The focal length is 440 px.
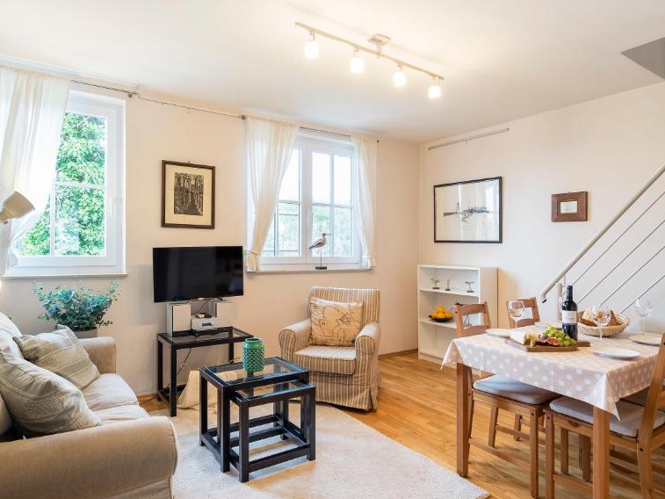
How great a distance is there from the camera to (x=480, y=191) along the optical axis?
4735 millimetres

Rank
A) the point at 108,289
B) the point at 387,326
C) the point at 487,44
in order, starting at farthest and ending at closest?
the point at 387,326, the point at 108,289, the point at 487,44

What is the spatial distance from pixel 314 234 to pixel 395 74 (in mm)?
2009

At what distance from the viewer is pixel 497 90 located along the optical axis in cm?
362

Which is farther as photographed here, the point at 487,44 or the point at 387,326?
the point at 387,326

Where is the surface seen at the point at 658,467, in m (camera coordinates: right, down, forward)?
(1.54, 1.03, 2.13)

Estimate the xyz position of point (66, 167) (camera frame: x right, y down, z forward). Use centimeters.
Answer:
(-205, -63, 331)

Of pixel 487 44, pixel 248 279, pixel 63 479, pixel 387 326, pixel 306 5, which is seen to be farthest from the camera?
pixel 387 326

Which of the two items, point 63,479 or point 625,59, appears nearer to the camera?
point 63,479

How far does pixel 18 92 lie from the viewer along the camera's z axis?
9.76 feet

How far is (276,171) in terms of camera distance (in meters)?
4.16

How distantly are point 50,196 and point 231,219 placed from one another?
4.68 feet

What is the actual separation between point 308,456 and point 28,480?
162cm

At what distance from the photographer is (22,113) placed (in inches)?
118

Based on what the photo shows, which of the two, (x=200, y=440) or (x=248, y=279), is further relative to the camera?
(x=248, y=279)

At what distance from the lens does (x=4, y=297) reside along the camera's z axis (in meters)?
3.00

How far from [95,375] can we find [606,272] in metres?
3.94

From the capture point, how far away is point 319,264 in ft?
15.2

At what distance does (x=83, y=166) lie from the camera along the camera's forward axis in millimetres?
3384

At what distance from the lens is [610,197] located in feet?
12.3

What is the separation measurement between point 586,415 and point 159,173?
3344 millimetres

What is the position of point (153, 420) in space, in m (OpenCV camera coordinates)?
(-0.64, 0.61, 1.55)

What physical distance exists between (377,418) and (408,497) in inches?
40.4
